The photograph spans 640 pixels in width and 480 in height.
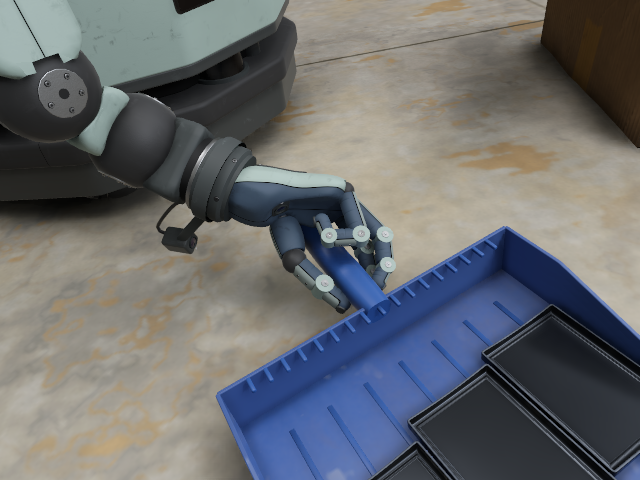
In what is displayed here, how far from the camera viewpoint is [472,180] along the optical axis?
535mm

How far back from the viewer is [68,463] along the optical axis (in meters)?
0.335

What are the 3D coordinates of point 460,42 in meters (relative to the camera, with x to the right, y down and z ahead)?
(0.247, -0.348, 0.858)

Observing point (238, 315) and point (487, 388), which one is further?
point (238, 315)

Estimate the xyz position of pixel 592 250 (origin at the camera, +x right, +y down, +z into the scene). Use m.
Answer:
(0.242, 0.009, 0.433)

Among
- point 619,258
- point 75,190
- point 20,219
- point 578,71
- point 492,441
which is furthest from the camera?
point 578,71

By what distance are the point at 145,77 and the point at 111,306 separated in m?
0.226

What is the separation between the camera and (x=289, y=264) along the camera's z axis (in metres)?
0.359

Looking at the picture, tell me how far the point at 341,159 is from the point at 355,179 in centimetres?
5.0

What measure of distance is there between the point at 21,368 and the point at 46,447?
0.089 m

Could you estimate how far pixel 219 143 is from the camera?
346 mm

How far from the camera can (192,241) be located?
42.7cm

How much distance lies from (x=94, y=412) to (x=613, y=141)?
596mm

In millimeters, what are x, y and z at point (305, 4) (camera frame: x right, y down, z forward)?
(-35, -564, 1167)

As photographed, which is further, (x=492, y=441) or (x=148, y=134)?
(x=148, y=134)

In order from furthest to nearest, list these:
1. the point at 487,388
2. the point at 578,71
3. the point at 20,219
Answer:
the point at 578,71
the point at 20,219
the point at 487,388

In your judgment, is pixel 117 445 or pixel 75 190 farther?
pixel 75 190

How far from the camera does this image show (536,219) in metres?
0.474

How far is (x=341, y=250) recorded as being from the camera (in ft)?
1.228

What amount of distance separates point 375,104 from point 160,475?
21.85 inches

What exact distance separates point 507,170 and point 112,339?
438 mm

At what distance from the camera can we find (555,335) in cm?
34.3

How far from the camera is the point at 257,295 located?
0.438 metres
